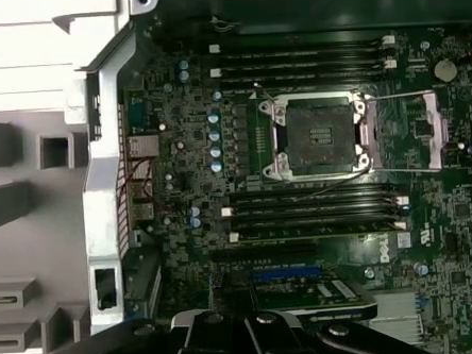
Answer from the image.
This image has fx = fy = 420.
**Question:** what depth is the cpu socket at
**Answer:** roughly 36.3 cm

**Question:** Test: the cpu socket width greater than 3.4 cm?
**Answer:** yes

